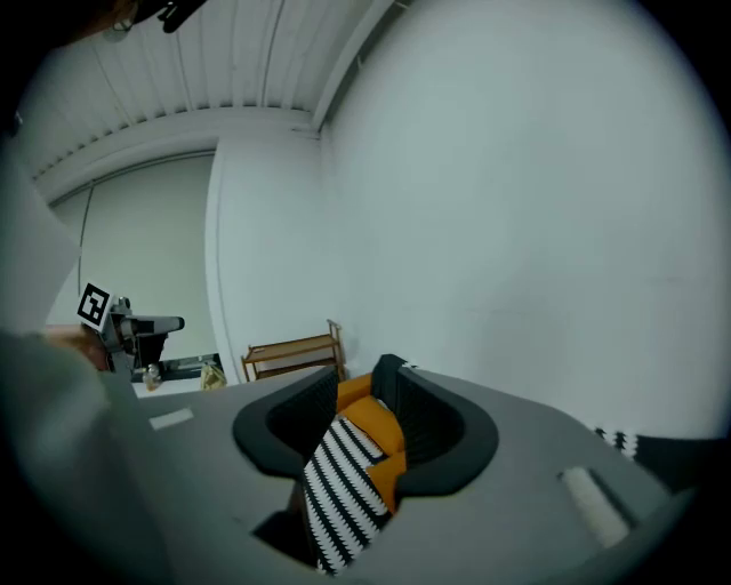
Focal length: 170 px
**Question:** What depth would a depth sensor at the camera report for the pillow at pixel [370, 429]? [m]
**Answer:** 0.598

**Question:** What depth would a depth sensor at the camera report for the point at [302, 234]? [m]
**Answer:** 1.374

**Question:** What depth would a depth sensor at the camera report for the point at [480, 194]? [m]
**Answer:** 0.436

